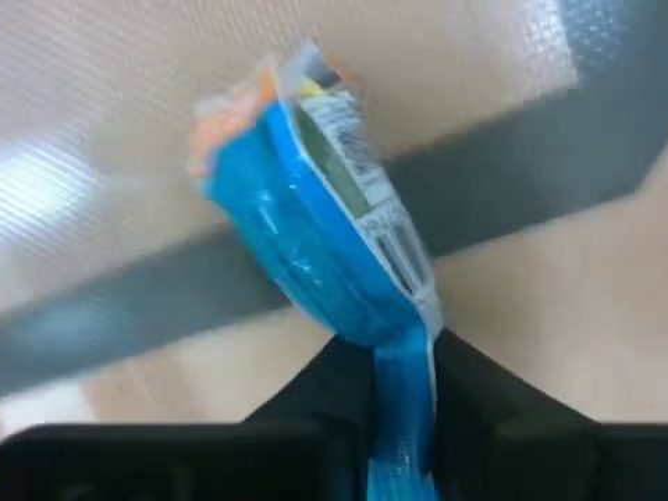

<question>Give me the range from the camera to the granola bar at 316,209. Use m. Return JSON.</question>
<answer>{"estimate_m": 0.079}</answer>
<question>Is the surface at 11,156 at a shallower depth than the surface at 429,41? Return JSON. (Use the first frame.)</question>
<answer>{"estimate": false}</answer>
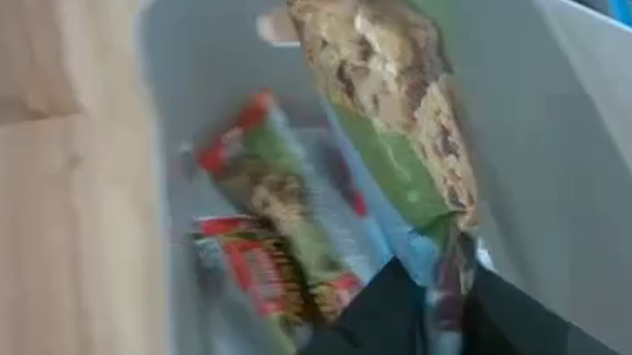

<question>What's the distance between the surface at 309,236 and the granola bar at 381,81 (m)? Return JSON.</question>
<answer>{"estimate_m": 0.111}</answer>
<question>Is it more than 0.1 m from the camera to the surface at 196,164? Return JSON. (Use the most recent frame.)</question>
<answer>{"estimate": true}</answer>
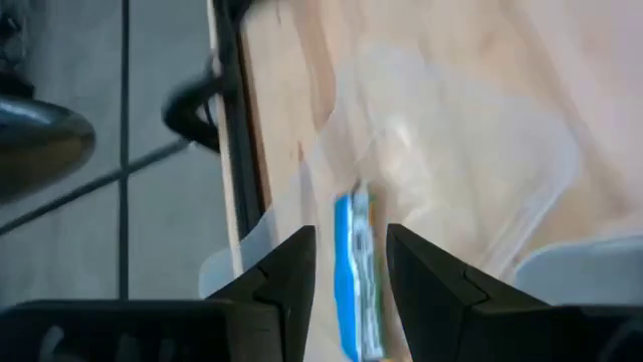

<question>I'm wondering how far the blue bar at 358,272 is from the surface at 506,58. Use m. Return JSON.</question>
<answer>{"estimate_m": 0.187}</answer>
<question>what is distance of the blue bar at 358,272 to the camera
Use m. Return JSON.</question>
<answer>{"estimate_m": 0.215}</answer>
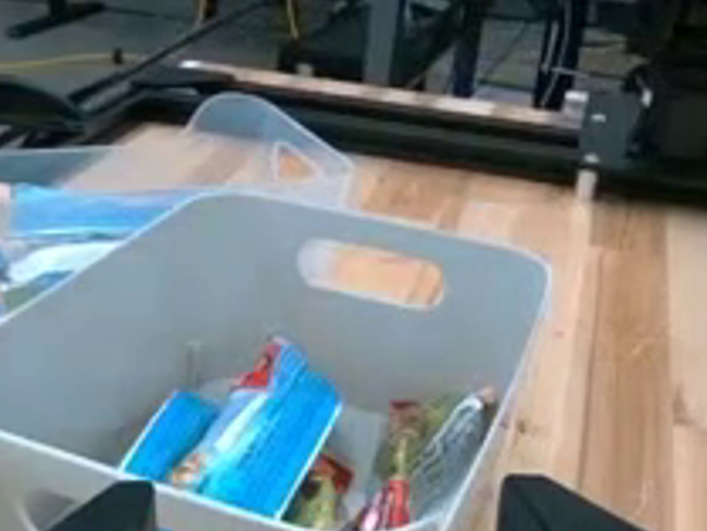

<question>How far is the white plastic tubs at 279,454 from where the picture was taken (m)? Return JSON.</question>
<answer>{"estimate_m": 0.349}</answer>
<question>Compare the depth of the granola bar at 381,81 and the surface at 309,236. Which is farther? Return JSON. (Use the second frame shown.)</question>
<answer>{"estimate": "surface at 309,236"}</answer>
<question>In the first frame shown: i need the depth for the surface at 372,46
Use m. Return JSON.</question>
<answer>{"estimate_m": 0.092}</answer>
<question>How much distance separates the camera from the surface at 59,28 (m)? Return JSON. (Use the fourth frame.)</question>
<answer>{"estimate_m": 4.517}</answer>
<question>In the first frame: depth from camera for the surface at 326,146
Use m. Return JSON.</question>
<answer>{"estimate_m": 0.082}</answer>
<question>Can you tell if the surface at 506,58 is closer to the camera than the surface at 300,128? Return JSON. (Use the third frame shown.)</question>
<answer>{"estimate": true}</answer>
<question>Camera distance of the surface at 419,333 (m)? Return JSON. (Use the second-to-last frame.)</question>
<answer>{"estimate_m": 0.080}</answer>
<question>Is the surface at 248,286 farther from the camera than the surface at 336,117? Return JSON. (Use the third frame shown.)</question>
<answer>{"estimate": false}</answer>
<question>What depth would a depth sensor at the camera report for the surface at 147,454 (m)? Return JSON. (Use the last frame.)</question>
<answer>{"estimate_m": 0.345}</answer>
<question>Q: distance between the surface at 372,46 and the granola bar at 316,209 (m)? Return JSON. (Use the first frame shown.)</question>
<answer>{"estimate_m": 0.039}</answer>
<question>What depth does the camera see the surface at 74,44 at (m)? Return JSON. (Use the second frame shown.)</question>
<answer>{"estimate_m": 0.280}</answer>
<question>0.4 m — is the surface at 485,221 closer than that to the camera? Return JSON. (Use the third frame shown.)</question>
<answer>{"estimate": true}</answer>
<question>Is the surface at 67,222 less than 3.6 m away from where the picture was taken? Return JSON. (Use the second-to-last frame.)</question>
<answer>{"estimate": true}</answer>
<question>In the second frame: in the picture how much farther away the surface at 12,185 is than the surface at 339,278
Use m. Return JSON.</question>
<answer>{"estimate_m": 0.049}</answer>
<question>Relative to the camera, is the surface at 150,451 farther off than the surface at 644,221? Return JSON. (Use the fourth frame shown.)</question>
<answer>{"estimate": false}</answer>
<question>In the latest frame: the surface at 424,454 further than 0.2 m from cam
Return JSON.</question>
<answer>{"estimate": true}</answer>
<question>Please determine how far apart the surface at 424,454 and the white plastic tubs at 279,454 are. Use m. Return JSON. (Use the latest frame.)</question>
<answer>{"estimate_m": 0.057}</answer>
